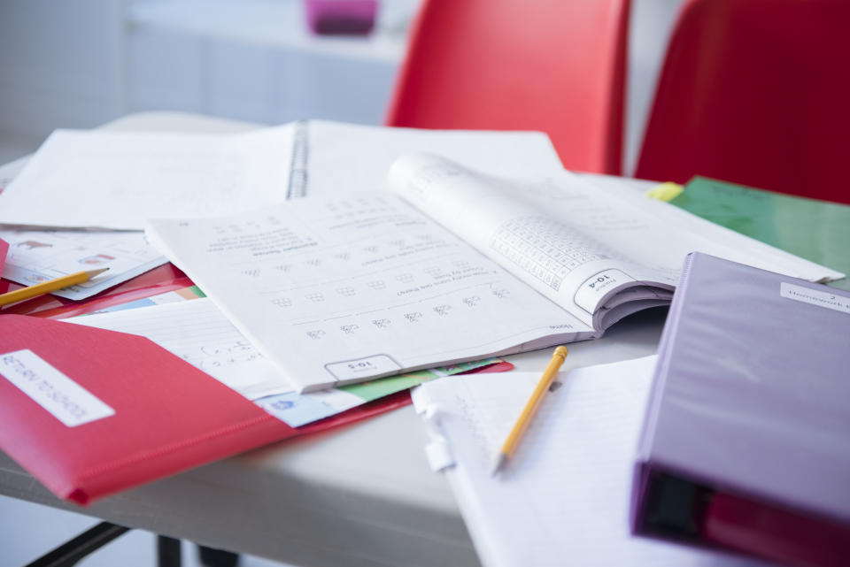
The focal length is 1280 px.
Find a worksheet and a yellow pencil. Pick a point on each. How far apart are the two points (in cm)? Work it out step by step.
Worksheet: pixel (359, 288), depth ≈ 80.3 cm
Yellow pencil: pixel (529, 409), depth ≈ 68.6 cm
Difference in the image plane ≈ 11.6 cm
Depth difference = 80.3 − 68.6 = 11.7 cm
Total distance = √(difference in the image plane² + depth difference²) = √(11.6² + 11.7²) = 16.5 cm
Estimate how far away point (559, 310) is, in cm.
80.4
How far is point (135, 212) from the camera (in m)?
0.937
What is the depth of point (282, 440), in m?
0.670
